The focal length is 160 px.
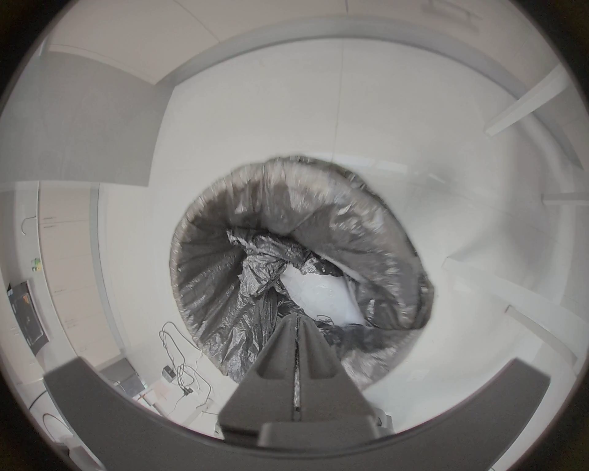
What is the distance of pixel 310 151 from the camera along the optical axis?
0.329 meters

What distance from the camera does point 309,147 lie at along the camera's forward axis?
0.329 m

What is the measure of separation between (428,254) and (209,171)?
604 millimetres

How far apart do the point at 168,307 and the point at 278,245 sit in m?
0.770

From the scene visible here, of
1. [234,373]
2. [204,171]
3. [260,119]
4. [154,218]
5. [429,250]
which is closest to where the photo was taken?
[234,373]

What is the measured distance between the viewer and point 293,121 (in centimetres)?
33.1

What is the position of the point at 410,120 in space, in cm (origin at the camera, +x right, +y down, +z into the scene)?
(25.6, -25.3, 25.1)

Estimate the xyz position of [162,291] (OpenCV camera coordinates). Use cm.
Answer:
(-60.5, 25.4, 57.9)

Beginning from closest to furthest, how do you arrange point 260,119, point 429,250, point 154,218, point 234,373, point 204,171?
point 234,373
point 429,250
point 260,119
point 204,171
point 154,218

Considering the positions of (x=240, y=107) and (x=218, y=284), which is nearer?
(x=218, y=284)

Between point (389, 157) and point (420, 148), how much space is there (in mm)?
78

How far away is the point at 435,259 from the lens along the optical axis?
271 millimetres

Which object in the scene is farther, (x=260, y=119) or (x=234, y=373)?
(x=260, y=119)

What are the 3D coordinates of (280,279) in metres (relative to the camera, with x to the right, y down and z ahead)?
(-0.017, 0.055, 0.195)

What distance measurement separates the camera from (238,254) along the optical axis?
18.6 cm

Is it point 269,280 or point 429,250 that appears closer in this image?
point 269,280

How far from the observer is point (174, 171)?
47.4cm

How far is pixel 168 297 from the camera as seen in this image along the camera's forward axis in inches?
22.40

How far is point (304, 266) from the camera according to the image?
18.5cm

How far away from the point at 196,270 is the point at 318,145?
0.333 m

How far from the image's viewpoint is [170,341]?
63.3 centimetres

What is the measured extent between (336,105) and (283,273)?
37.8 centimetres

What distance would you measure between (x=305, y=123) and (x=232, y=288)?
0.371 metres
